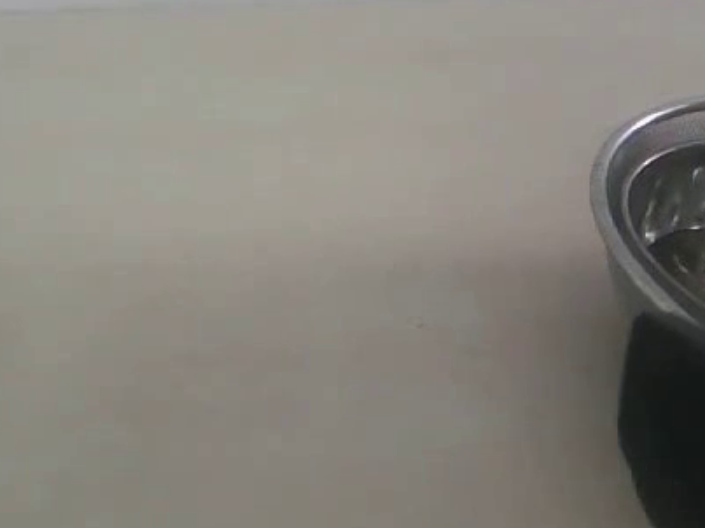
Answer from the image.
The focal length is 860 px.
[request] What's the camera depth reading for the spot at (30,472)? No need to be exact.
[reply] 12 inches
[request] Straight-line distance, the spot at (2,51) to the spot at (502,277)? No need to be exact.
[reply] 15 inches
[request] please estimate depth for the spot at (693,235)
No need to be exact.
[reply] 16 inches
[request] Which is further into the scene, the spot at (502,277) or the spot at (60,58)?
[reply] the spot at (60,58)
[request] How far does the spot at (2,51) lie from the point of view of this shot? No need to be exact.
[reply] 23 inches
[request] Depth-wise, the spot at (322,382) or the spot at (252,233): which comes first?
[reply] the spot at (322,382)
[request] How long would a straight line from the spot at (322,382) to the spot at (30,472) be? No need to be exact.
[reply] 5 inches
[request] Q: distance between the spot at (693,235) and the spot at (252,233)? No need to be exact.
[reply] 8 inches
